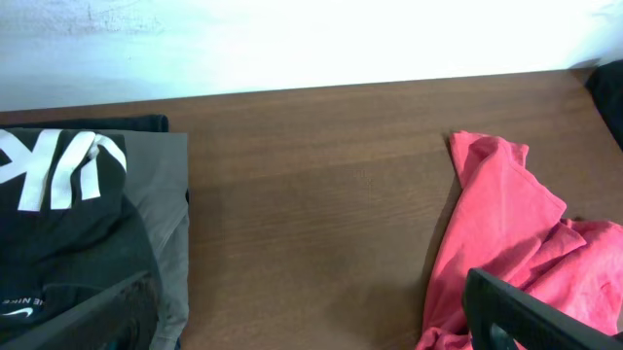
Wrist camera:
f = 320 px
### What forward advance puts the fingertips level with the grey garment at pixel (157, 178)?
8.9 in

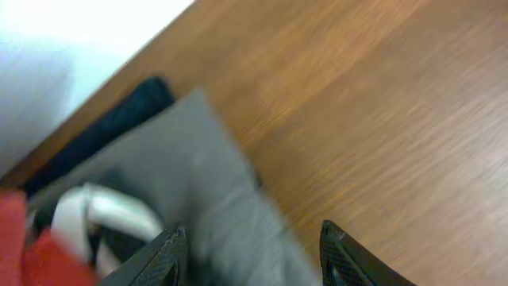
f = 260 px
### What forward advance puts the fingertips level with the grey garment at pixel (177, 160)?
2.9 in

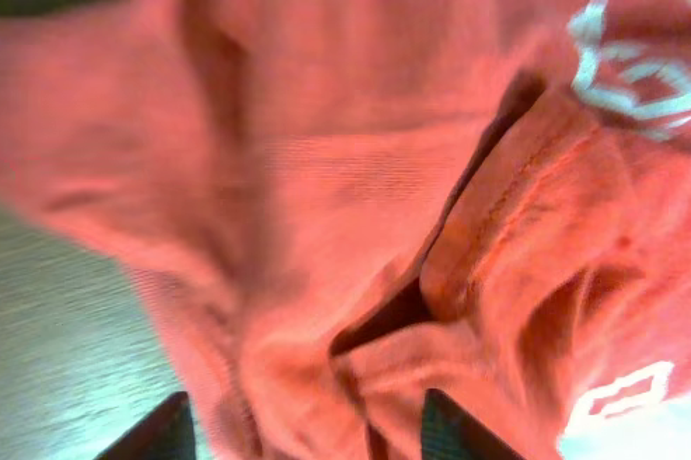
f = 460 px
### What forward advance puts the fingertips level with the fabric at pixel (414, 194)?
2.2 in

